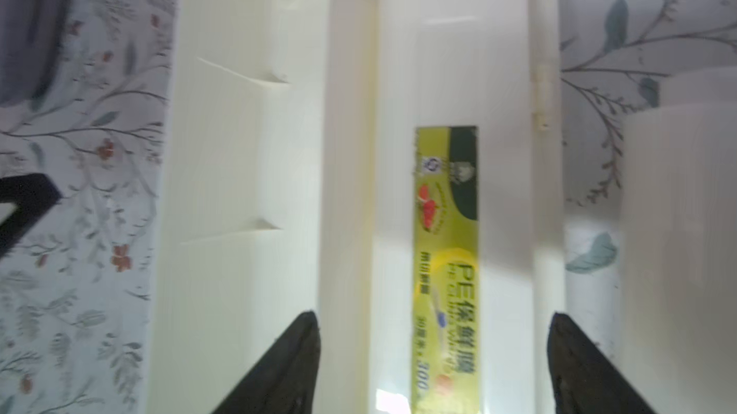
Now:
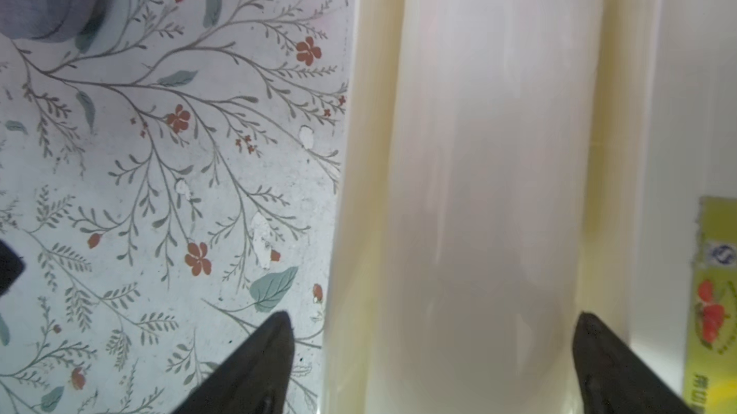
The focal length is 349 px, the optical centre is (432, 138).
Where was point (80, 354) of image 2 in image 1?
[29, 362]
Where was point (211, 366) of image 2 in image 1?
[132, 347]
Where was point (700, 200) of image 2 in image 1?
[415, 129]
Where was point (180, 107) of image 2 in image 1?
[107, 140]
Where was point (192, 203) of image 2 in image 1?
[116, 214]
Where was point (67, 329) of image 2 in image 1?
[19, 342]
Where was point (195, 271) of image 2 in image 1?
[119, 269]
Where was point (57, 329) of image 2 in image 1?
[10, 344]
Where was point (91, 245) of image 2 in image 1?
[39, 265]
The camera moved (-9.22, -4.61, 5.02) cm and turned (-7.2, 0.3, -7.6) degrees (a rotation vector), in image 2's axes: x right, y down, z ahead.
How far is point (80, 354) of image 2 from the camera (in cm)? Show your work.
Match in image 1: (29, 362)
Lens distortion: small, but non-square pixels can throw off triangulation
Estimated depth ≈ 21.7 cm
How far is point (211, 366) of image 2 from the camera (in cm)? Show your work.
Match in image 1: (132, 347)
Lens distortion: small, but non-square pixels can throw off triangulation
Estimated depth ≈ 19.4 cm
